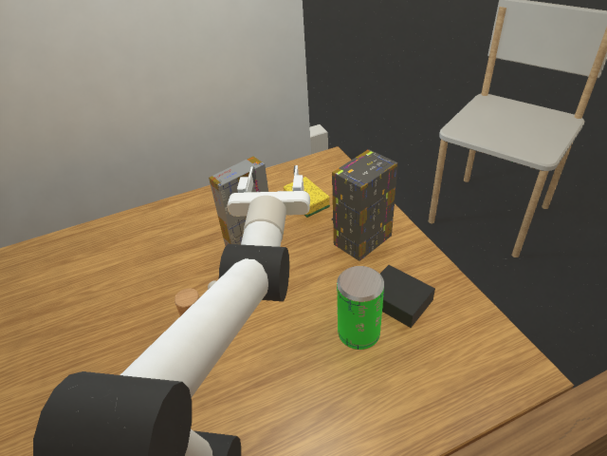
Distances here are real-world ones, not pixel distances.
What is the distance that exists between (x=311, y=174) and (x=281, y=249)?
503 mm

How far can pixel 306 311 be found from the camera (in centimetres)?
76.8

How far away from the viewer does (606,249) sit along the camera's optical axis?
1.926 m

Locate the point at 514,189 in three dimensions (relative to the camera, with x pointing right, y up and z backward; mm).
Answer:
(1025, 187, -2256)

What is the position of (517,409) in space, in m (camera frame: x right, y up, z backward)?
(0.287, -0.244, -0.623)

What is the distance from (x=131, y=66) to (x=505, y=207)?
1.765 m

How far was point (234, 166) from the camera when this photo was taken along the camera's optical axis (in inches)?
30.98

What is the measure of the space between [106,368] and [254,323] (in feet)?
0.766

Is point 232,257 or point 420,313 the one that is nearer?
point 232,257

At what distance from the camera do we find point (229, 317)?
446 mm

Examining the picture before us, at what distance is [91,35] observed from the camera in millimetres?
950

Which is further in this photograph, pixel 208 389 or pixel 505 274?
pixel 505 274

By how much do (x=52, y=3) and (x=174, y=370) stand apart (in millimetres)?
854

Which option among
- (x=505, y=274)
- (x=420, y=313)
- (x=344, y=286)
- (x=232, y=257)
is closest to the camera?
(x=232, y=257)

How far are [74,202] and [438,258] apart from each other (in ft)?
2.880

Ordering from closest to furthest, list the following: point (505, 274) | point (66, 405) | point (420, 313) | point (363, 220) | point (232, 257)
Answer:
point (66, 405)
point (232, 257)
point (420, 313)
point (363, 220)
point (505, 274)

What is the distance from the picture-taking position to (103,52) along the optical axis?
38.51 inches

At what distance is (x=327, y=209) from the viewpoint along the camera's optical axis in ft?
3.150

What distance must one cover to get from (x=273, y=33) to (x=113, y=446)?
101.8 cm

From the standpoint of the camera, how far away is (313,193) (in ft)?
3.141

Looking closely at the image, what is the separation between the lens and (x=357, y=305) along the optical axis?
2.076ft

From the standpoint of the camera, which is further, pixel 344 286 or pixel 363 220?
pixel 363 220

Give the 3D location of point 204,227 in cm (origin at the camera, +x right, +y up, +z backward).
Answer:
(-20.1, 0.1, -94.1)
